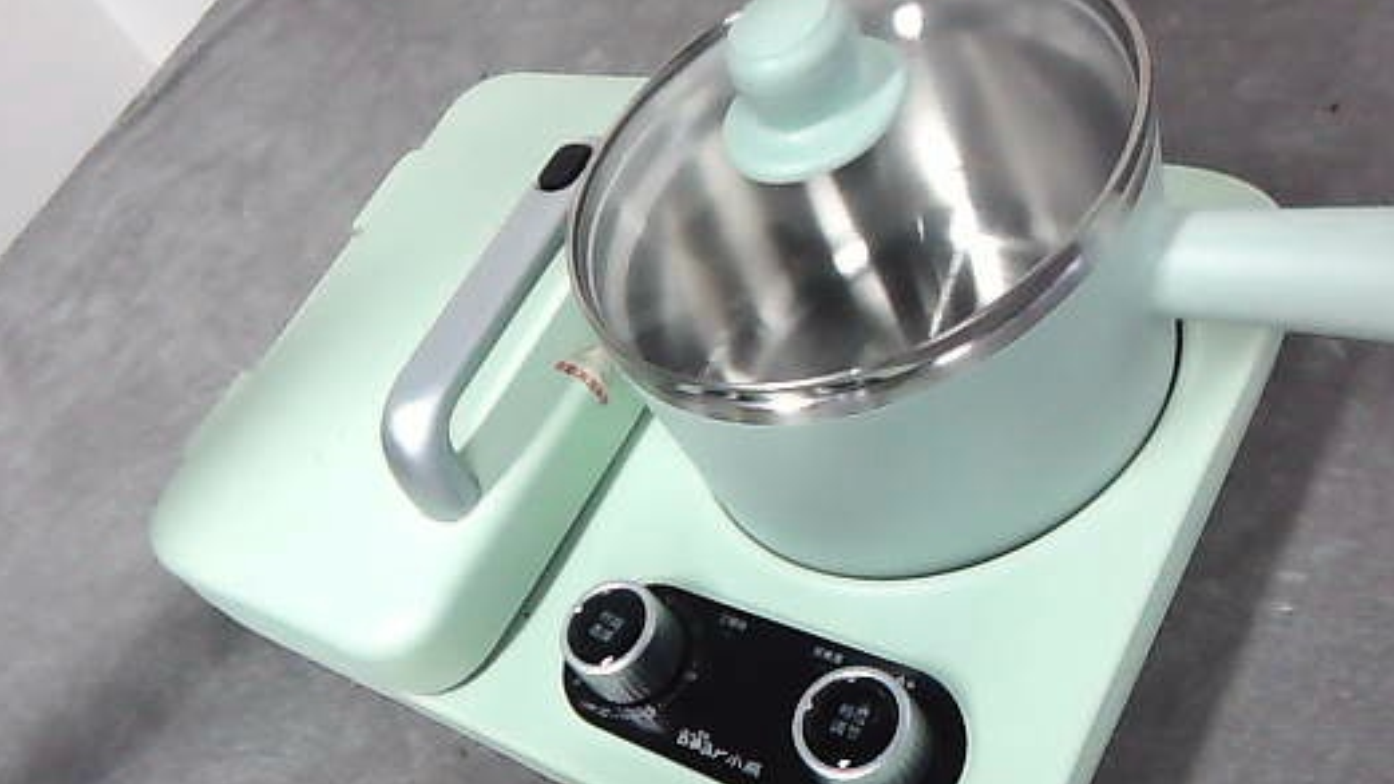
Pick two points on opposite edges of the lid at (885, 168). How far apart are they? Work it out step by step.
Real span ≈ 15.4 cm
Edge pixels: (586, 310), (1143, 47)
Span in pixels = √((1143 - 586)² + (310 - 47)²) = 616 px
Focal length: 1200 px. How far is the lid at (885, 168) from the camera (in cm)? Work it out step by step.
Distance = focal length · real span / span in pixels = 1200 · 15.4 / 616 = 30.0 cm
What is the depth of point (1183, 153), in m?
0.459
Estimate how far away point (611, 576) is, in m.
0.399
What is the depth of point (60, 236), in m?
0.814
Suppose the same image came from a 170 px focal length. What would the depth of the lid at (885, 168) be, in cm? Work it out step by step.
Distance = focal length · real span / span in pixels = 170 · 15.4 / 616 = 4.2 cm
